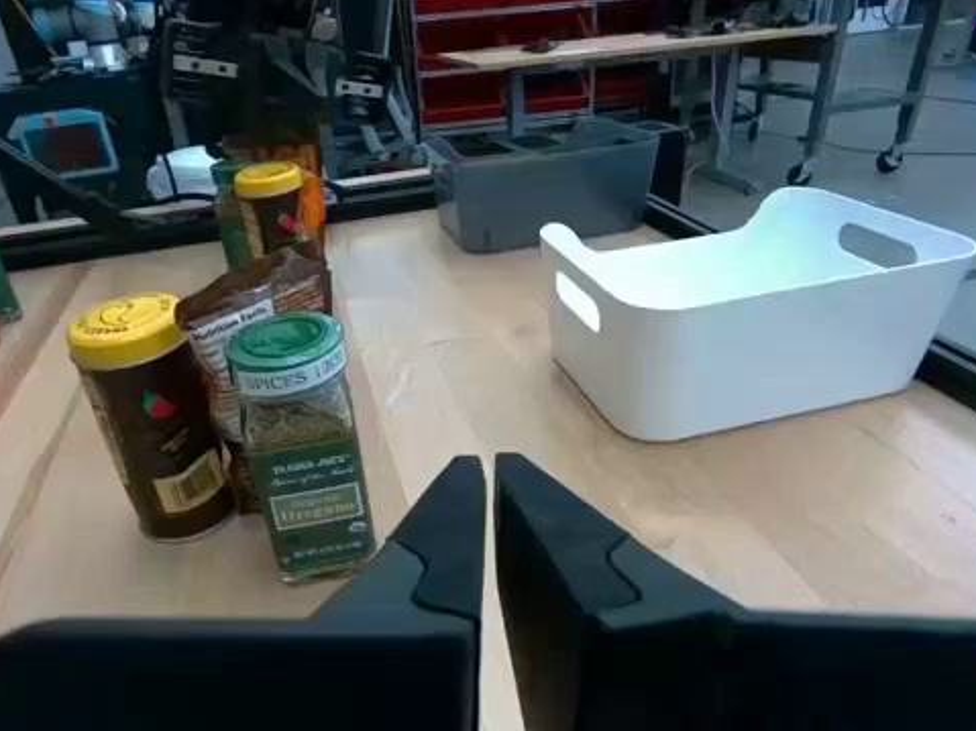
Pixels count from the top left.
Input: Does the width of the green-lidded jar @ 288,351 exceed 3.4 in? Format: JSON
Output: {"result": false}
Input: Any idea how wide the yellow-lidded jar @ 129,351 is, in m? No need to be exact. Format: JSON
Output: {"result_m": 0.04}
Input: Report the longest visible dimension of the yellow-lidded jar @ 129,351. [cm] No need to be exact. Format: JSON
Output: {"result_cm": 11}
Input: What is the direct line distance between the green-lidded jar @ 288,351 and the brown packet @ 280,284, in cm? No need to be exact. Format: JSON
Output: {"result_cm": 6}
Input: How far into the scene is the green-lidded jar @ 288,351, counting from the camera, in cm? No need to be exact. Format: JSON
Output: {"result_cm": 23}
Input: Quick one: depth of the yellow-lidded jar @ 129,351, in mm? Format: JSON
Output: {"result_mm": 258}
